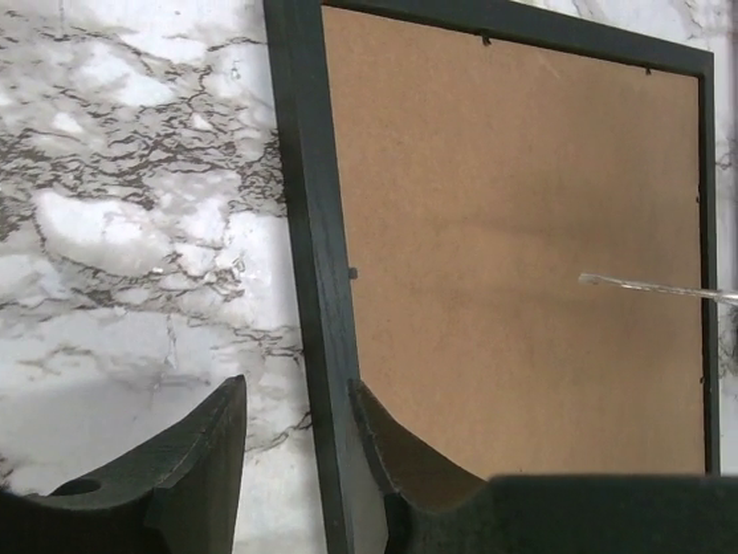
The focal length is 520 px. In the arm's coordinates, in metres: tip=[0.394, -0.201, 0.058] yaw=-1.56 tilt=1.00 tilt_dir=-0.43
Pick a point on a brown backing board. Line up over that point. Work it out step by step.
Brown backing board: pixel (509, 168)
Where the gripper would land: (232, 377)
Gap right in the picture: about 0.134 m
Gap up in the picture: about 0.092 m
Picture right, in the arm's axes = (cos(yaw), sin(yaw)) = (cos(-1.56), sin(-1.56)) = (0.011, -1.000)
Picture up, in the arm's axes = (-sin(yaw), cos(yaw)) = (1.000, 0.011)
Move = gap right * picture right + gap up * picture up = 0.134 * (0.011, -1.000) + 0.092 * (1.000, 0.011) = (0.093, -0.133) m
Target = tip + move = (0.394, -0.201) + (0.093, -0.133) = (0.487, -0.334) m
Distance to move = sqrt(0.093^2 + (-0.133)^2) = 0.162 m
Lined up already (within 0.02 m)? 0.162 >= 0.02, so no
